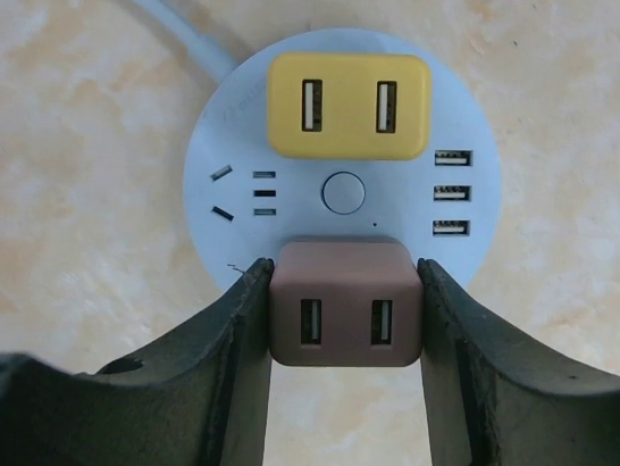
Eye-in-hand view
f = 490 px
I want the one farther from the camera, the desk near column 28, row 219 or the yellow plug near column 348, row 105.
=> The desk.
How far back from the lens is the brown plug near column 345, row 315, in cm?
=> About 12.2 centimetres.
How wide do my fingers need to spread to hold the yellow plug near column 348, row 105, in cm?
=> About 2.5 centimetres.
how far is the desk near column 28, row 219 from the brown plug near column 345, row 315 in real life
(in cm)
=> About 13.7 centimetres.
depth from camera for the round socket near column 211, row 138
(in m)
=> About 0.159 metres.
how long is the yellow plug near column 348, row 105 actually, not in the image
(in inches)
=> About 1.5 inches.
